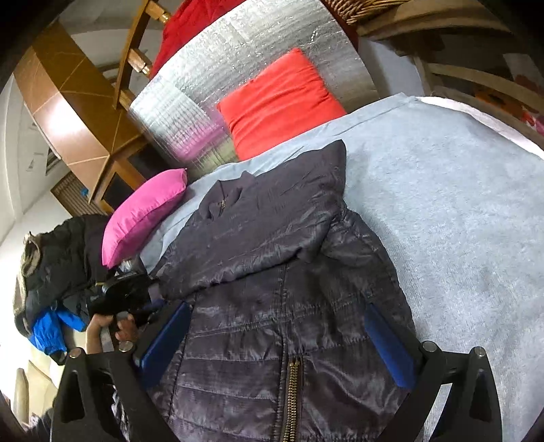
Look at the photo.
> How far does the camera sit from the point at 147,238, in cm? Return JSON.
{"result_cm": 61.0}
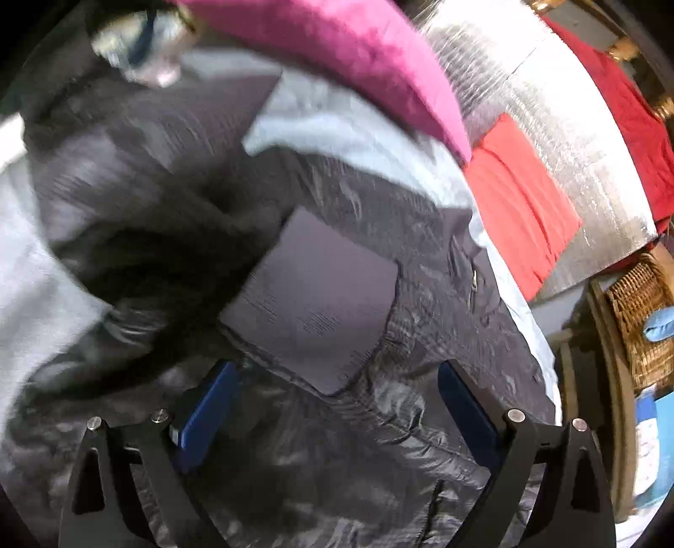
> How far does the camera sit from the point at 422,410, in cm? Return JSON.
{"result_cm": 12.8}
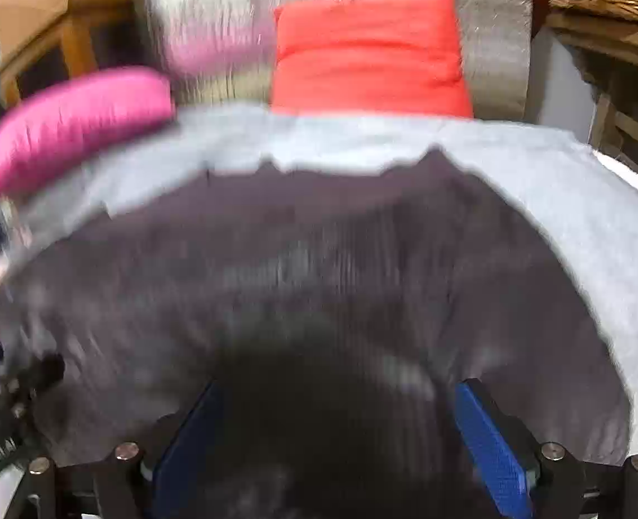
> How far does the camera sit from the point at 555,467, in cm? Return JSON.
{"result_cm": 5.5}
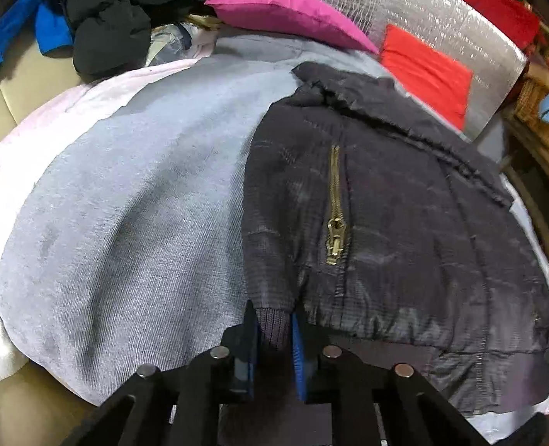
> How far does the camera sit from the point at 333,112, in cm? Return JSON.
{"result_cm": 27.3}
